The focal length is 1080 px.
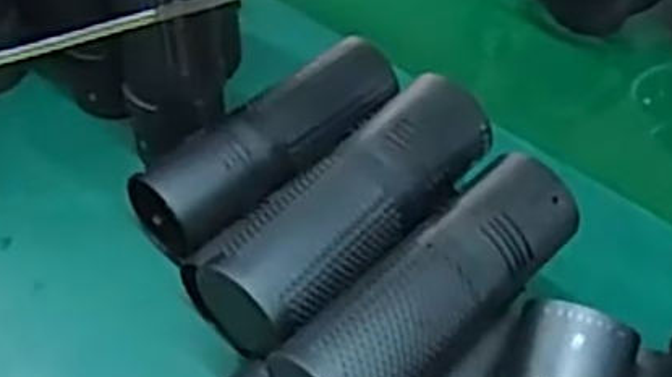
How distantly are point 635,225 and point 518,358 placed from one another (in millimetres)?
181

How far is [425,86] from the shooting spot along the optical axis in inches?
21.72

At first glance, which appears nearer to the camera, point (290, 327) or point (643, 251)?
point (290, 327)

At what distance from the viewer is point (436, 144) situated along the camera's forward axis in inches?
20.85

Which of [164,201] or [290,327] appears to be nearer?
[290,327]

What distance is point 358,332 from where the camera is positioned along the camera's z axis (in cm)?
46.7

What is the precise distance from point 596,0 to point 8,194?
1.297 feet

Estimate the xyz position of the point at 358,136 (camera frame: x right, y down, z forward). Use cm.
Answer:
(1.1, -2.6, 54.2)

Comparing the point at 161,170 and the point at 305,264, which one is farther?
the point at 161,170

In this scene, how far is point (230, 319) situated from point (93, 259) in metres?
0.11

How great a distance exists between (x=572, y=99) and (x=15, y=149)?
1.374 ft

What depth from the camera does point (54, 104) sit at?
65.8cm

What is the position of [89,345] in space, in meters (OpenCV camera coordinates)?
(-0.130, 0.083, 0.569)

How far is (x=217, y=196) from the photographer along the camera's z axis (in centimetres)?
57.0

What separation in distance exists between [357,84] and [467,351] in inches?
7.26

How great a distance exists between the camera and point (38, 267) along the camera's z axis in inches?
23.39

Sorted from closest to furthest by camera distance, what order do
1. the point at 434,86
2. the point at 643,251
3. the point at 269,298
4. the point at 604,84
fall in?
the point at 269,298, the point at 434,86, the point at 643,251, the point at 604,84

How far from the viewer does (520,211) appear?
19.92 inches

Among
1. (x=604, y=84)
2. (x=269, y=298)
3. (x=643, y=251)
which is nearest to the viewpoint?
(x=269, y=298)

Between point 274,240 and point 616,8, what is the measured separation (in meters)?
0.34

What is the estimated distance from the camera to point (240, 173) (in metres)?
0.57

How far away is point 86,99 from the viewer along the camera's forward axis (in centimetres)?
65.4

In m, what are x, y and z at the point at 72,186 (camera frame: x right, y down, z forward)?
(-0.154, -0.001, 0.626)
